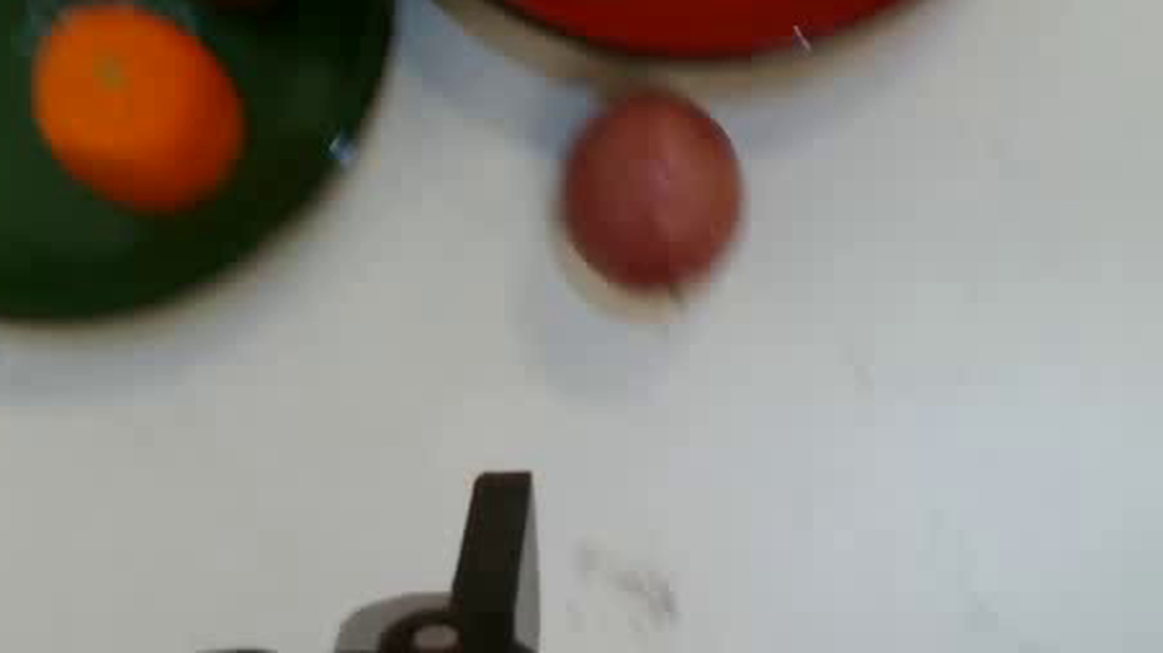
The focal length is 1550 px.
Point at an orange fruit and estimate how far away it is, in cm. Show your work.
Position in the image: (137, 111)
Edges: (40, 51), (232, 166)
Size in the image = √((232 − 40)² + (166 − 51)²) = 224 px
Real size ≈ 7.1 cm
Distance from the camera = focal length × real size ÷ size in the image = 1550 × 7.1 ÷ 224 = 49.1 cm
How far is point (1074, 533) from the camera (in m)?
0.500
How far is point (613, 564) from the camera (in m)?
0.506
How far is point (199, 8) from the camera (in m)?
0.563
